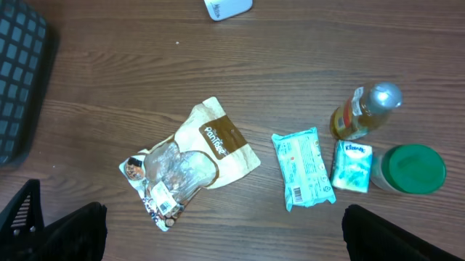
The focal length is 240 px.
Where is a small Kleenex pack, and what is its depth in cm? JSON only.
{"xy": [352, 167], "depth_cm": 36.7}
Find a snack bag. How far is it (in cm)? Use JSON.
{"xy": [192, 163], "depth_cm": 41.6}
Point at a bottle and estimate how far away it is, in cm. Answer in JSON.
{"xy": [363, 112], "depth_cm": 27.8}
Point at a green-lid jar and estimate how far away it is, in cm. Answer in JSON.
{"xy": [412, 168], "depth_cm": 30.1}
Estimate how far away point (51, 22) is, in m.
0.578
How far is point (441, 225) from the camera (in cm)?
35.3
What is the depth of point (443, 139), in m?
0.373
